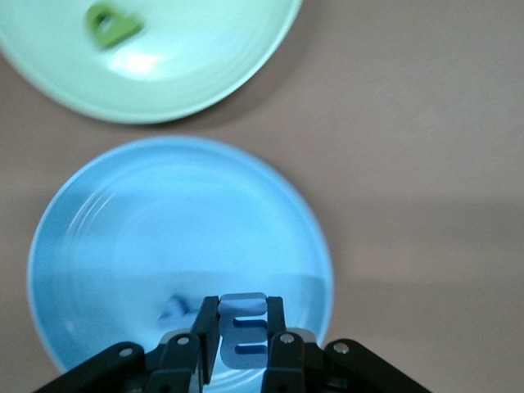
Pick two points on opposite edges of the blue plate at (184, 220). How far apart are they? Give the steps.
Real size ≈ 19.7 cm
Edges: (29, 263), (320, 229)
Size in pixels = √((320 − 29)² + (263 − 229)²) = 293 px
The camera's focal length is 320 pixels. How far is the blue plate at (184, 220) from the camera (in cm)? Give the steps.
Depth = focal length × real size / size in pixels = 320 × 19.7 / 293 = 21.5 cm
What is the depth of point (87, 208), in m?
0.217
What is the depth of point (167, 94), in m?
0.214
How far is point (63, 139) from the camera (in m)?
0.222
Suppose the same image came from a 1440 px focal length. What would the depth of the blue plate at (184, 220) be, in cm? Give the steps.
Depth = focal length × real size / size in pixels = 1440 × 19.7 / 293 = 96.8 cm
